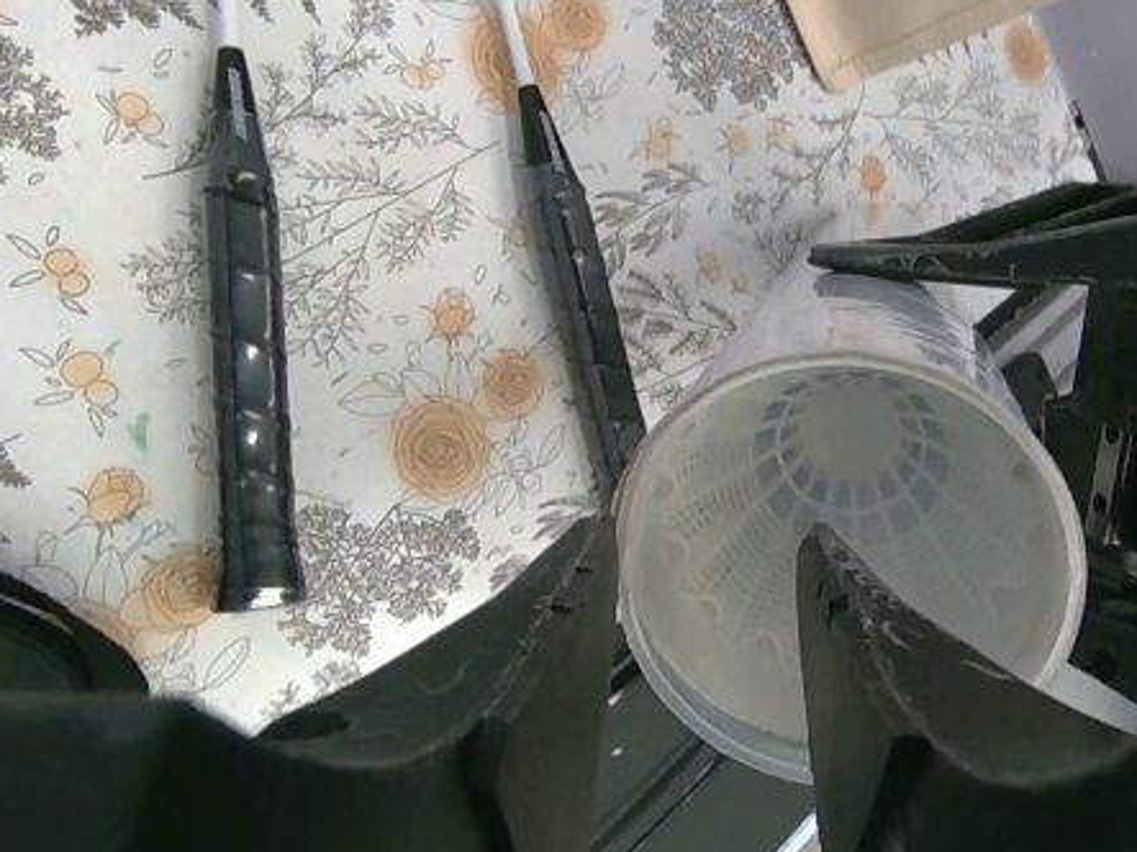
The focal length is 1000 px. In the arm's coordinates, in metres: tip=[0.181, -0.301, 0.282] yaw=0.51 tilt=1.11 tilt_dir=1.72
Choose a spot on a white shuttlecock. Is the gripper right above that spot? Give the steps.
White shuttlecock: pixel (778, 509)
Going straight down, the gripper lands at: (674, 544)
Gap right in the image ≈ 0.025 m
Gap up in the image ≈ 0.006 m
Image right, in the arm's axes = (cos(yaw), sin(yaw)) = (cos(0.51), sin(0.51)) = (0.873, 0.488)
Image up, in the arm's axes = (-sin(yaw), cos(yaw)) = (-0.488, 0.873)
Move = gap right · image right + gap up · image up = 0.025 · (0.873, 0.488) + 0.006 · (-0.488, 0.873) = (0.019, 0.017) m
New position = tip + move = (0.181, -0.301) + (0.019, 0.017) = (0.200, -0.284) m
Distance to move = √(0.019² + 0.017²) = 0.025 m
Lined up (within 0.02 m)? 0.025 ≥ 0.02, so no
